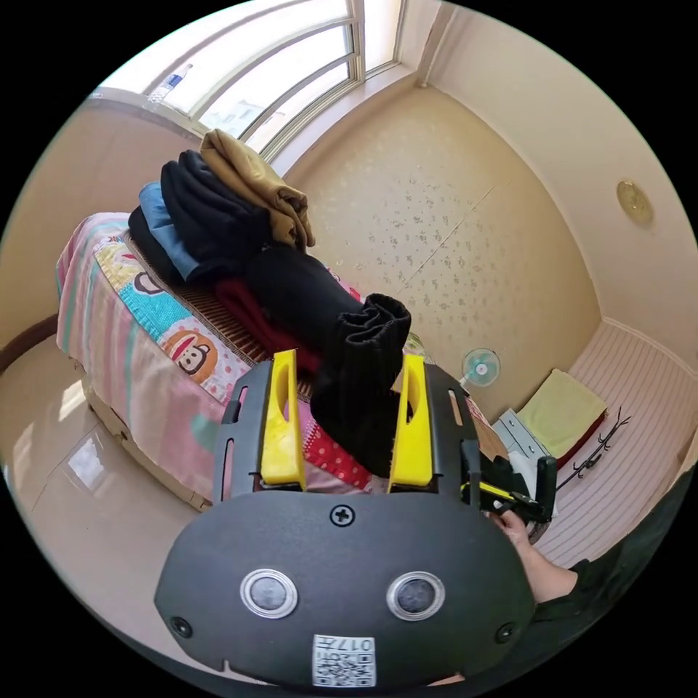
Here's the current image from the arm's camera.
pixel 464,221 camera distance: 70.9 inches
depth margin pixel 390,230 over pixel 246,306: 60.7 inches
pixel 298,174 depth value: 62.3 inches
